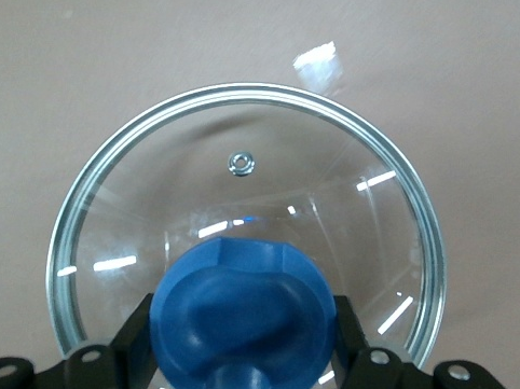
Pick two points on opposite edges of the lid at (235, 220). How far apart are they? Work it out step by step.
Actual span: about 16.0 cm
Edge pixels: (59, 214), (438, 228)
Apparent span = sqrt((438 - 59)^2 + (228 - 214)^2) = 379 px
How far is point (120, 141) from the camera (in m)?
0.18
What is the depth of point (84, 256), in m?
0.25
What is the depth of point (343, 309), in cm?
14.3
